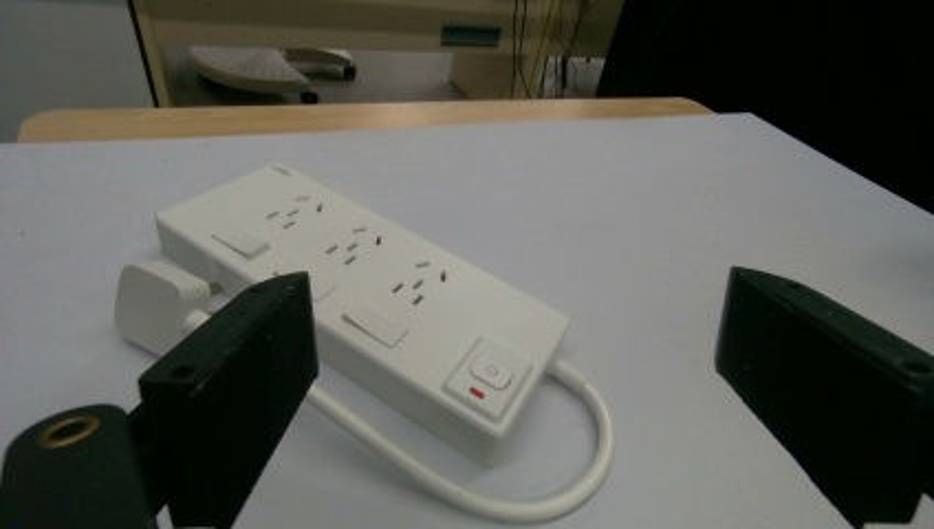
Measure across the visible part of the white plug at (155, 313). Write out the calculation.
Real size ≈ 3.9 cm
Endpoints: (140, 345), (177, 270)
Size in the image = √((177 - 140)² + (345 - 270)²) = 84 px
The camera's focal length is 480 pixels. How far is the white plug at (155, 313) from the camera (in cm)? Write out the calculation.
Depth = focal length × real size / size in the image = 480 × 3.9 / 84 = 22.3 cm
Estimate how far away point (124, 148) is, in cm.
33.0
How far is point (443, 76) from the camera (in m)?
2.306
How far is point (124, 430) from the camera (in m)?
0.058
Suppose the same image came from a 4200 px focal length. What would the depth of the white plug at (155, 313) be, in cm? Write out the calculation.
Depth = focal length × real size / size in the image = 4200 × 3.9 / 84 = 195.0 cm
